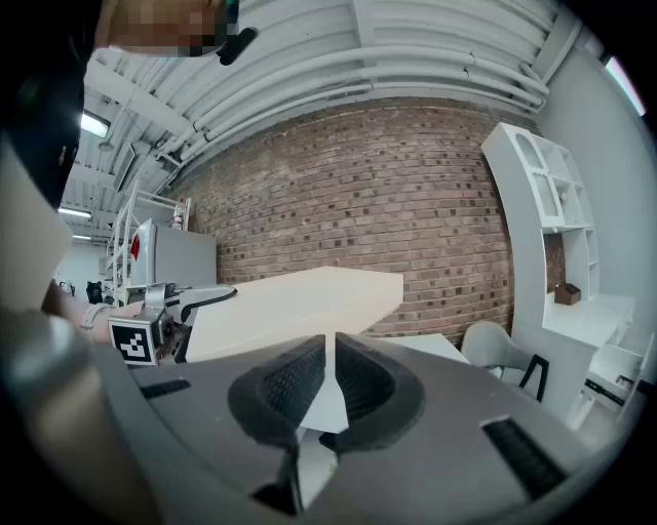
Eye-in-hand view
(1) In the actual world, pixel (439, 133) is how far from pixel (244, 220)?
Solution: 166.9 centimeters
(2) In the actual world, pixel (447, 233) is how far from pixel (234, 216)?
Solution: 159.7 centimeters
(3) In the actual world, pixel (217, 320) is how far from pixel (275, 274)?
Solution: 95.8 centimeters
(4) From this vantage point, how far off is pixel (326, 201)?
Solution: 100.0 centimeters
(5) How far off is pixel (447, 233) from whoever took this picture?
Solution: 80.2 centimeters
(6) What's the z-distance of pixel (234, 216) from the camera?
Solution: 120.6 centimeters
